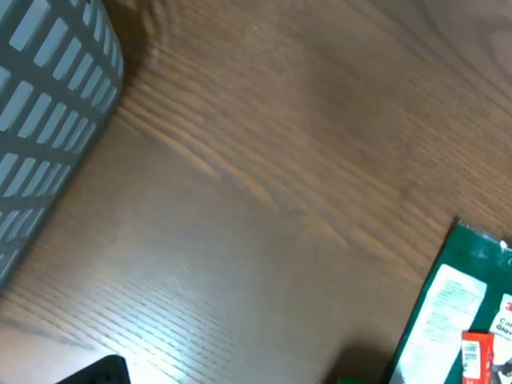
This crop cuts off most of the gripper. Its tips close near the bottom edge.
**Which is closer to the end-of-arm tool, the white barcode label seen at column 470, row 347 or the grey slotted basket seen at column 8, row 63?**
the grey slotted basket

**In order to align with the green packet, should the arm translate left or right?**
right

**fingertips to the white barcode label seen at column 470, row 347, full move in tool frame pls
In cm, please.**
14.5 centimeters to the right; 20.5 centimeters down; 24.2 centimeters forward

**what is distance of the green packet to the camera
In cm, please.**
~41.0 centimeters

